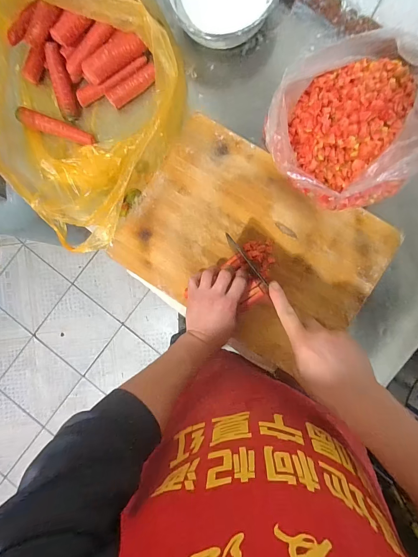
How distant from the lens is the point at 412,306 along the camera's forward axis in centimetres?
53.8

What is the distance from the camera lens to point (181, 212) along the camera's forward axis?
53.9cm

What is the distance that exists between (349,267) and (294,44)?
437mm

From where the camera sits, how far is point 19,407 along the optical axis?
54.40 inches

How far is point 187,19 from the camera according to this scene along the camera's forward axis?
544 millimetres

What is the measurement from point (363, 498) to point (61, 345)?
1.400 meters

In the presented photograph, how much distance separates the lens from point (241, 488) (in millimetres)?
261

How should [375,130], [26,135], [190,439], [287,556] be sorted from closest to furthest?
[287,556] → [190,439] → [375,130] → [26,135]

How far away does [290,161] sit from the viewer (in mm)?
458

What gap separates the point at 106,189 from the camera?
536 mm

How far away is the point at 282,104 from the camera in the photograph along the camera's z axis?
1.421ft

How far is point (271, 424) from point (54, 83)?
2.196 feet

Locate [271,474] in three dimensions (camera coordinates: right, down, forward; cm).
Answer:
(5.7, 18.0, 27.5)

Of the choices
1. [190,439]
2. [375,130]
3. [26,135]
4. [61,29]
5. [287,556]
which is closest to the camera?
[287,556]

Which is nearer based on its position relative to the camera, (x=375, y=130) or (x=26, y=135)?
(x=375, y=130)

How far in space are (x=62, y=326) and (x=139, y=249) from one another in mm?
1055

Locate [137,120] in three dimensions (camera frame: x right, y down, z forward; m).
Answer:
(-0.140, -0.307, 0.583)

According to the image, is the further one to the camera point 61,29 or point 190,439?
point 61,29

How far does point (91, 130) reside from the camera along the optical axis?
0.582 meters

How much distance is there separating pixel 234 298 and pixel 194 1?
0.540 meters

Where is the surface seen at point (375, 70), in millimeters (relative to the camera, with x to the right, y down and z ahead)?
(257, -322, 463)

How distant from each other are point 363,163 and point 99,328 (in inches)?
49.37

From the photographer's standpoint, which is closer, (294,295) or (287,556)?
(287,556)
